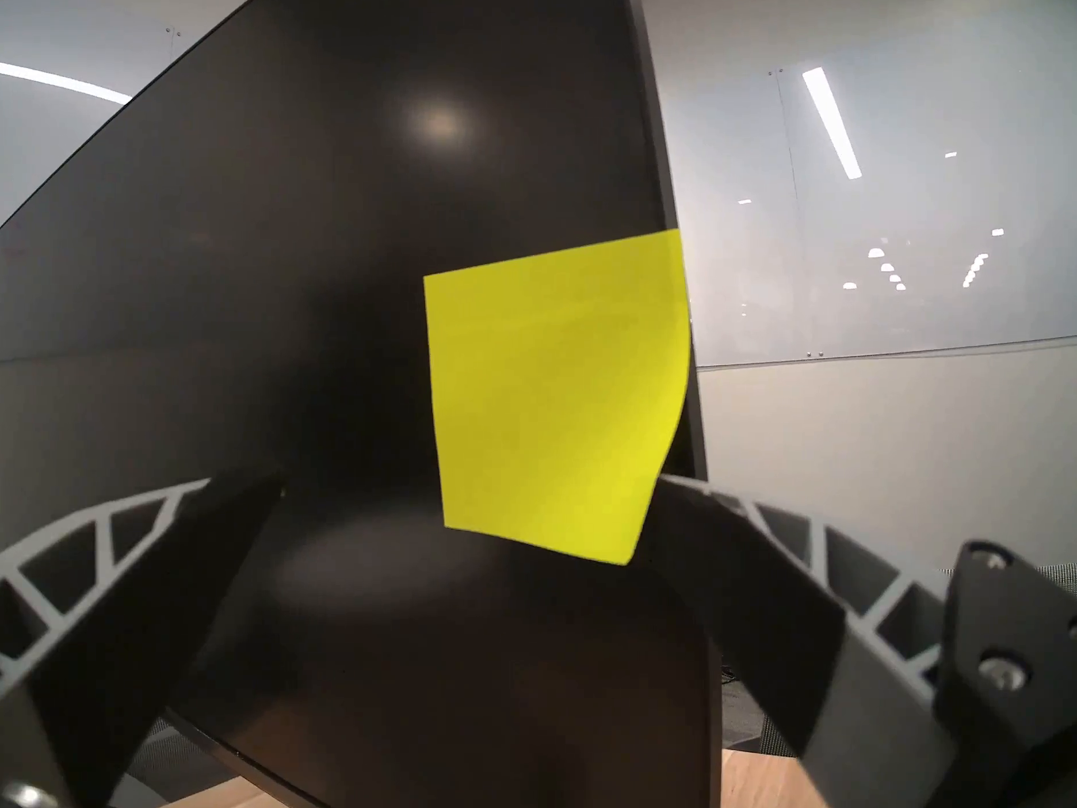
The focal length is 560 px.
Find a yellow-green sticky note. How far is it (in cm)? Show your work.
Pixel: (550, 399)
Edge pixels: (553, 252), (574, 555)
Size in pixels = √((574 − 553)² + (555 − 252)²) = 304 px
Actual size ≈ 7.6 cm
Distance = focal length × actual size ÷ size in pixels = 560 × 7.6 ÷ 304 = 14.0 cm
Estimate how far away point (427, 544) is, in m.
0.17
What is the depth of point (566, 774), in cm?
14.1
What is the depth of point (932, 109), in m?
1.81
